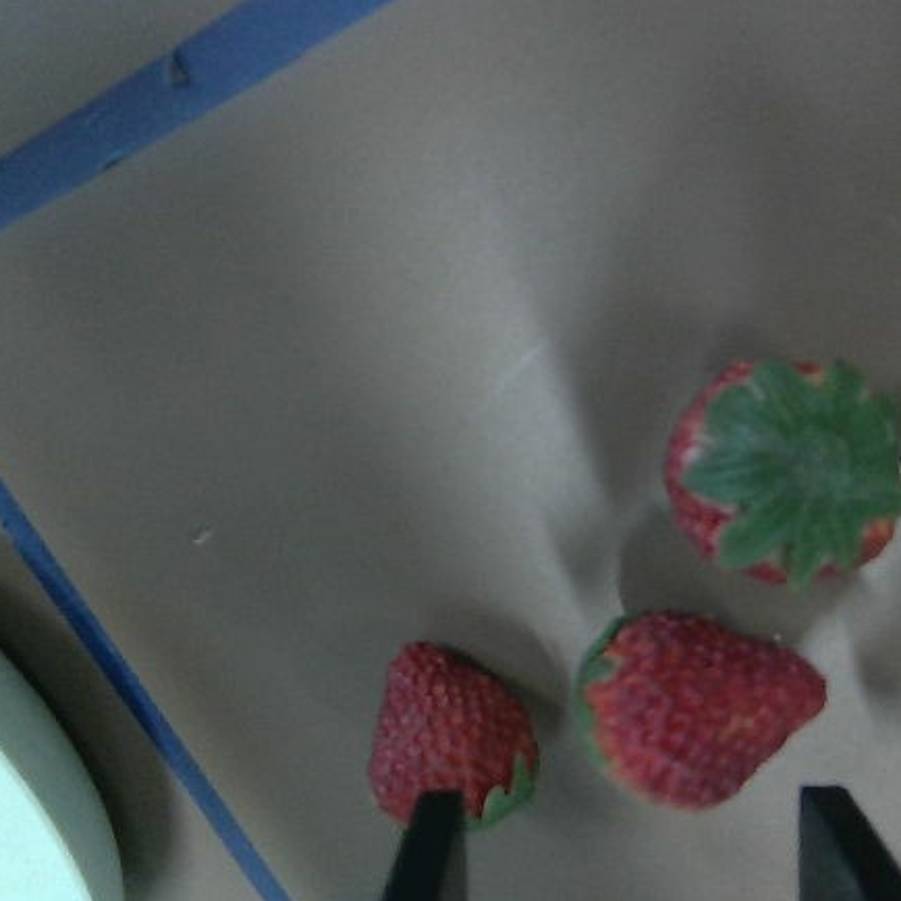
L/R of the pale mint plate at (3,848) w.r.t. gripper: Left.
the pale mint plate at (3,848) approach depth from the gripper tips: 107 millimetres.
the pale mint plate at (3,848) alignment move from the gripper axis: Left: 172 millimetres, down: 55 millimetres.
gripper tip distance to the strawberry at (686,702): 32 millimetres.
